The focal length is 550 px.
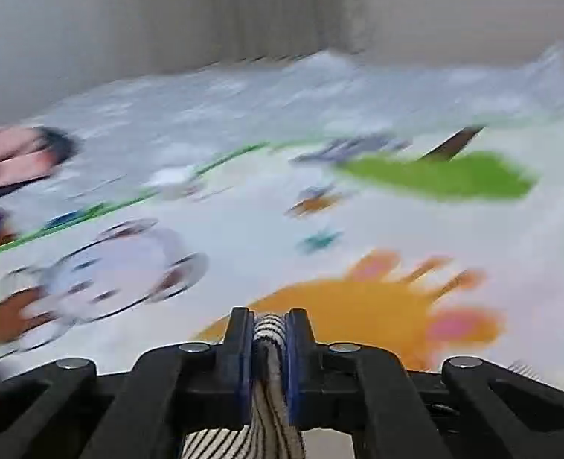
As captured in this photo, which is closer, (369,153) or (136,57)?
(369,153)

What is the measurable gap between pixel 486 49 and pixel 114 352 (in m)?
1.90

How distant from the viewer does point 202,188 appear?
2.290 feet

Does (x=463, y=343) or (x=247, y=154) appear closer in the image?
(x=463, y=343)

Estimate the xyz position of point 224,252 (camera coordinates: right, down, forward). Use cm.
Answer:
(-5.7, 2.4, 55.2)

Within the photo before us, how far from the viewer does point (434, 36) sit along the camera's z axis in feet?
6.58

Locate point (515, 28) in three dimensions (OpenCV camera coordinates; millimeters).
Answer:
(870, -728, 1832)

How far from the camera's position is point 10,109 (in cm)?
154.6

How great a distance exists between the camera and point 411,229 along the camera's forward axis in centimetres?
51.6

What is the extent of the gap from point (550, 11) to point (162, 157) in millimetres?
1617

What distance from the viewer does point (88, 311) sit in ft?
1.66

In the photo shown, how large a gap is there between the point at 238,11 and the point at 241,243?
6.367ft

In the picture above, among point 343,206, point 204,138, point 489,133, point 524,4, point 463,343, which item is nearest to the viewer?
point 463,343

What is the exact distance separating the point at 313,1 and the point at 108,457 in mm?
2234

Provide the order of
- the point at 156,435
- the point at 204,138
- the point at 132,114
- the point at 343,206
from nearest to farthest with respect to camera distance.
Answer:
the point at 156,435 < the point at 343,206 < the point at 204,138 < the point at 132,114

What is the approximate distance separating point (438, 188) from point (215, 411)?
52.0cm

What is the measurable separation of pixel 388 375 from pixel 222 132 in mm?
817

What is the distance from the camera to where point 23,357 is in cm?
45.5

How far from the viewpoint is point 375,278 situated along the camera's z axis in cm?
46.2

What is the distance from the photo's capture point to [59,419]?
72mm

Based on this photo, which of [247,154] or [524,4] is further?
[524,4]

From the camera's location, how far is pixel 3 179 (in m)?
0.89

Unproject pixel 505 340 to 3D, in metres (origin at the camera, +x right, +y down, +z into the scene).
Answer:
(0.158, 0.080, 0.367)
